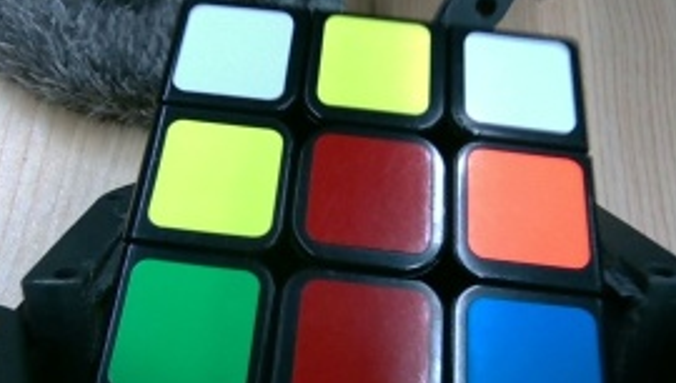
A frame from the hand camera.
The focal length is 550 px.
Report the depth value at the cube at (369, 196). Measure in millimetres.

61

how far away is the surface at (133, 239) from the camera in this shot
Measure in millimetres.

57

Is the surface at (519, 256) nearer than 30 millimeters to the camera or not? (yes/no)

No

